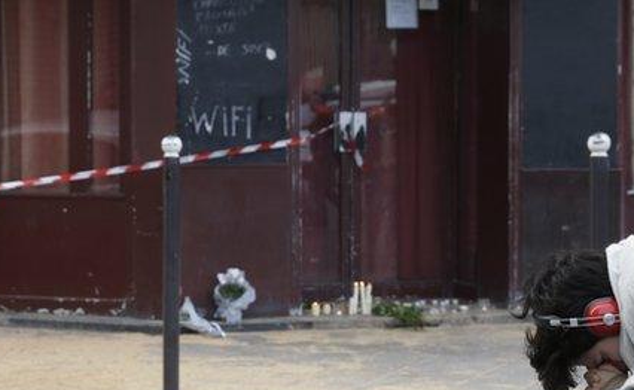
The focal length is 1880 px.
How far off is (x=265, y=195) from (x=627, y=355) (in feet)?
28.3

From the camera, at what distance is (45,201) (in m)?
13.3

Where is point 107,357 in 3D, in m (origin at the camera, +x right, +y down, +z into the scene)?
(-1.29, 1.00, 11.53)

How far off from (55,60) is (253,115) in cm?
155

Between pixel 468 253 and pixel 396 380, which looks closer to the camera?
pixel 396 380

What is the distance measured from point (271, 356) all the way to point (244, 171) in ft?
5.99

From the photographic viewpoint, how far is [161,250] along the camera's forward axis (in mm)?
12858

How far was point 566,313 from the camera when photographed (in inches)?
180

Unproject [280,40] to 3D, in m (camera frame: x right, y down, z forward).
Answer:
(-0.25, -1.08, 13.11)

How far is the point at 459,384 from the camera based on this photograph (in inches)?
412

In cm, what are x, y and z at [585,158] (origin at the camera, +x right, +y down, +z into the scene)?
(203, -28, 1418)

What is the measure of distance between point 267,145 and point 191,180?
22.8 inches

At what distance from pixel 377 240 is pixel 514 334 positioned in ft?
5.73

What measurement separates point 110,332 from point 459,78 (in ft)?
11.4

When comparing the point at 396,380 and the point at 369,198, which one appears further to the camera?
the point at 369,198

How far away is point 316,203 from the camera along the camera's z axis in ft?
46.0

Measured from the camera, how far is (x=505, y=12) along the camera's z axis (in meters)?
14.0

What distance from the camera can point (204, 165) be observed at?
42.4 ft

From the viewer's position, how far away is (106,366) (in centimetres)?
1113

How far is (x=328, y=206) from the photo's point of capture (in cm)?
1409
